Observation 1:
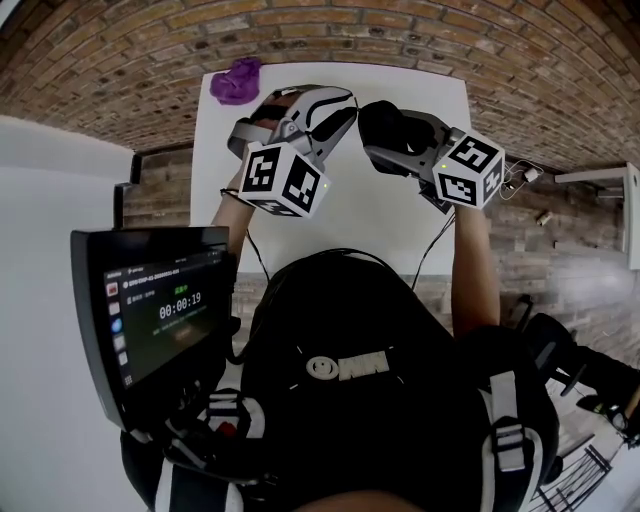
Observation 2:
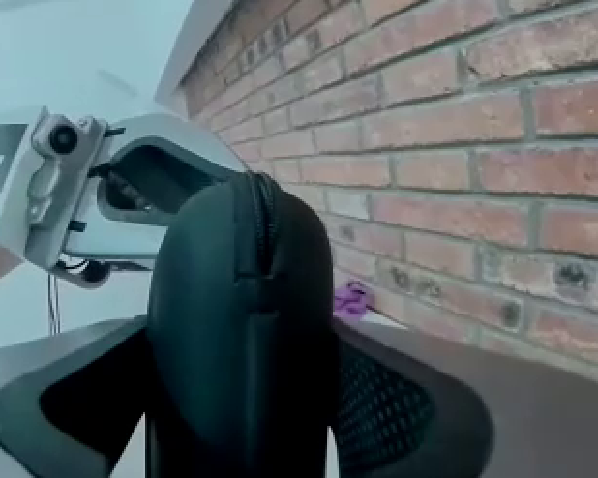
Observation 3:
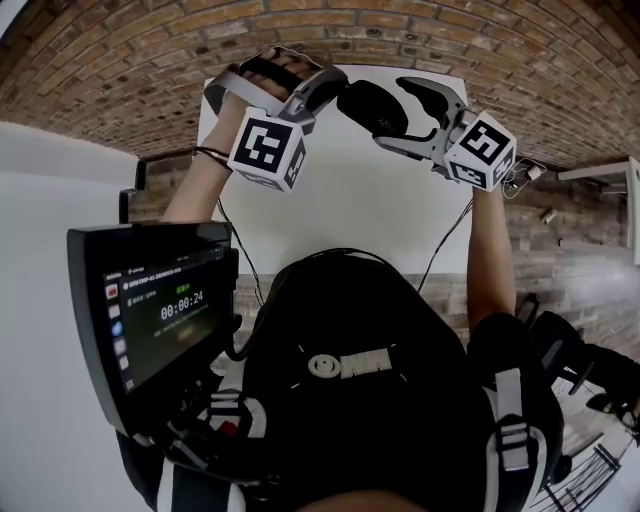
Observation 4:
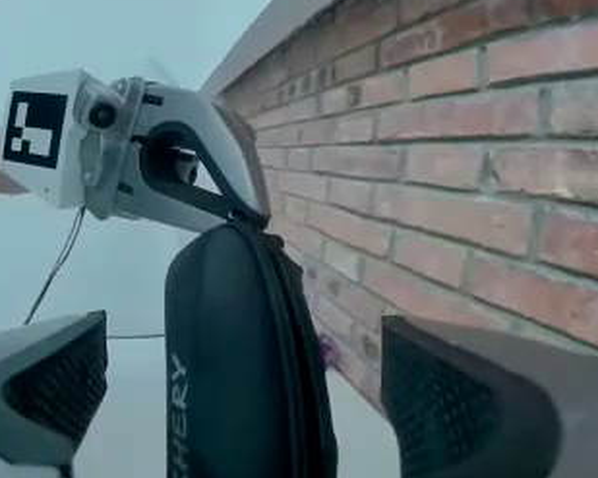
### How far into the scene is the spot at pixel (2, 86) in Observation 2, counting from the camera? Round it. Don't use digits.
Eighty centimetres.

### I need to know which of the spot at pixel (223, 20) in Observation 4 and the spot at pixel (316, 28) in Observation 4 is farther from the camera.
The spot at pixel (223, 20) in Observation 4.

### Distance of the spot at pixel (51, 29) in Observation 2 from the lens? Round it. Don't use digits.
Eighty-four centimetres.

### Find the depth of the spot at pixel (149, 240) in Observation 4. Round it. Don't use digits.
One hundred twenty-seven centimetres.

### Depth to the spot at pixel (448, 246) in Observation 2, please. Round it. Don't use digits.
Thirty-nine centimetres.

